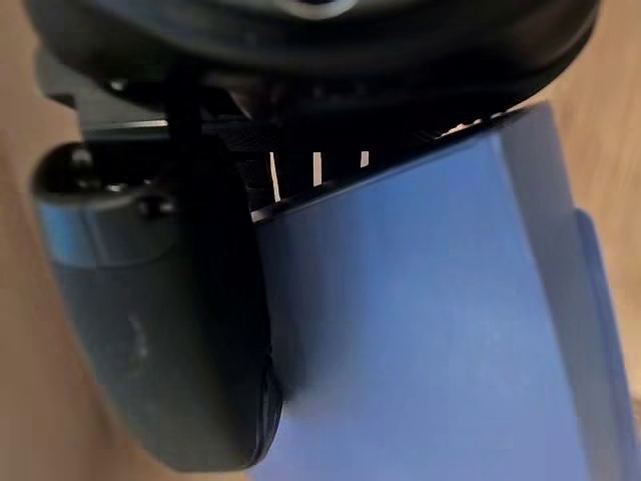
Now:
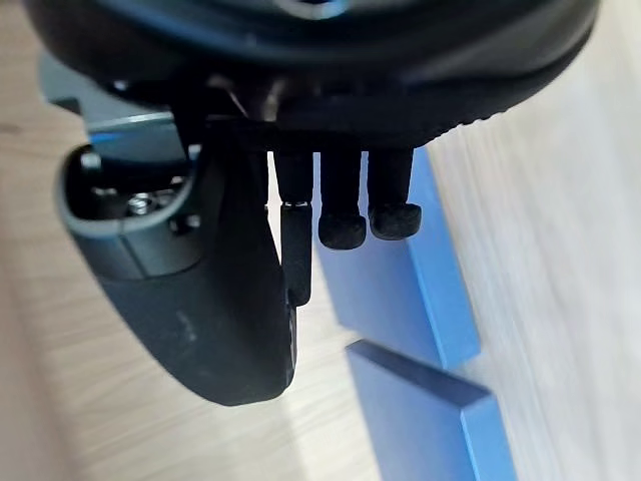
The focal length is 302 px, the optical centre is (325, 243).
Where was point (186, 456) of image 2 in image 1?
hidden
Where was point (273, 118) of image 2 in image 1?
on the gripper
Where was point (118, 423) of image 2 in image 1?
hidden
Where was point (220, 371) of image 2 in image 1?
on the gripper
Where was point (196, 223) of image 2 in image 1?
on the gripper
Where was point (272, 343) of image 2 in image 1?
on the gripper
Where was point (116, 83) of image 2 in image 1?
on the gripper
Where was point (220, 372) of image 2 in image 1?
on the gripper
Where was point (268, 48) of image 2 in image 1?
on the gripper
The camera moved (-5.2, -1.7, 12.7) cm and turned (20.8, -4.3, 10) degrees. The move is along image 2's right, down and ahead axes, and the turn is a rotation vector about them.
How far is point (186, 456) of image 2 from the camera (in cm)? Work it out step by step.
Same point in image 1: hidden, so can't triangulate
Depth by eye: about 37.4 cm
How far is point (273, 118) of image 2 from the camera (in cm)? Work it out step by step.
Same point in image 1: it moves with the camera, so can't triangulate
Depth by eye: about 5.6 cm
